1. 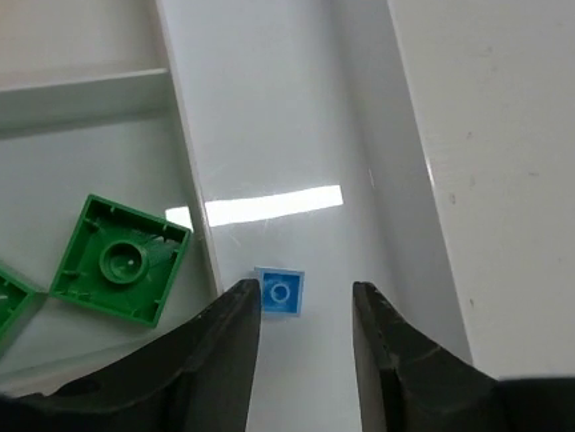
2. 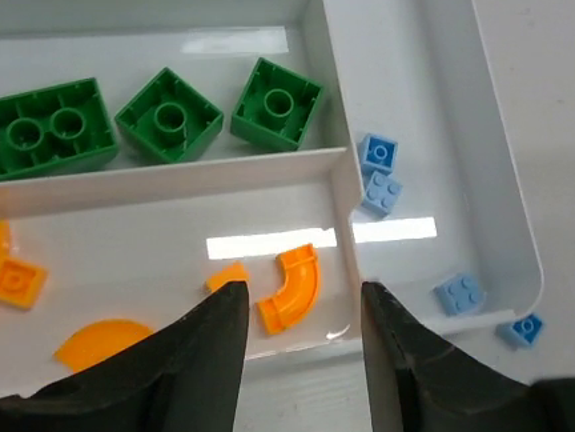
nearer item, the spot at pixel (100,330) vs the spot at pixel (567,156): the spot at pixel (100,330)
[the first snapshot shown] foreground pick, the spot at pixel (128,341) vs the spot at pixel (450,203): the spot at pixel (128,341)
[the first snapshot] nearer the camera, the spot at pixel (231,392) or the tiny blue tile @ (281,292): the spot at pixel (231,392)
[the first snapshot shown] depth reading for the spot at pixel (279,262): 193 mm
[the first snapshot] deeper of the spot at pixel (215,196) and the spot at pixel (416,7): the spot at pixel (416,7)
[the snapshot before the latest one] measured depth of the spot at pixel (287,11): 208 mm
